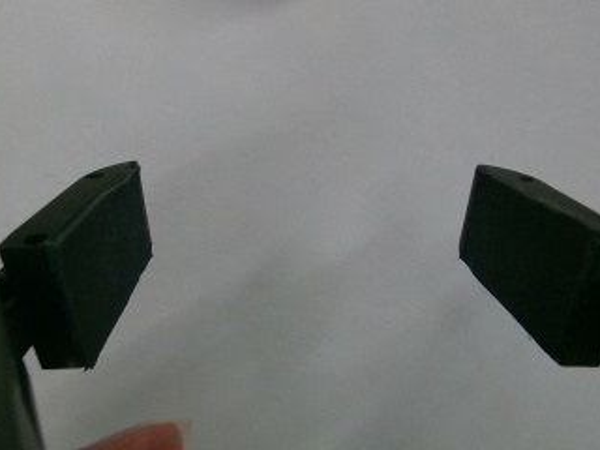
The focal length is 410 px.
- How far from the spot at pixel column 248, row 404 is the spot at pixel column 462, row 383, in cm? No need to be exact.
- ~6 centimetres.
- How much farther into the scene does the spot at pixel column 21, row 120 lie than the spot at pixel column 248, row 404, in cm? No need to be exact.
- ~4 centimetres.
- Going by depth from the camera, is the spot at pixel column 467, row 347 the nearer one relative to the spot at pixel column 377, row 25? Yes or no?
- Yes.
- checking depth order, the spot at pixel column 162, row 323 or the spot at pixel column 396, row 23 nearer the camera?
- The spot at pixel column 162, row 323.
- distance camera the spot at pixel column 462, row 383
Measure in cm. No need to be exact.
- ~12 centimetres.
